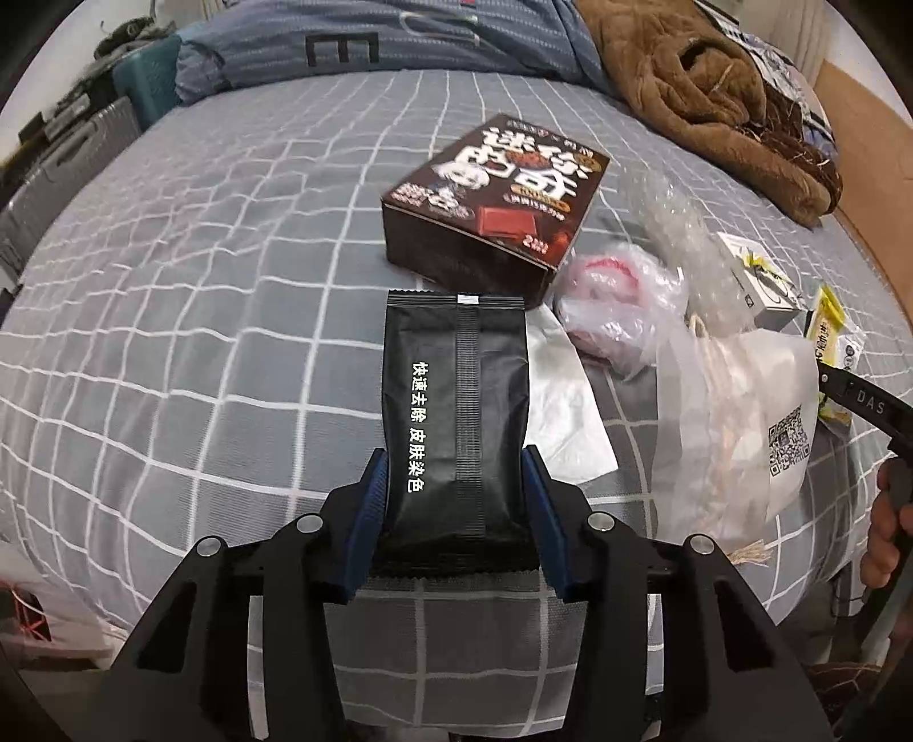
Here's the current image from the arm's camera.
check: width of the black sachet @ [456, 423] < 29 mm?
No
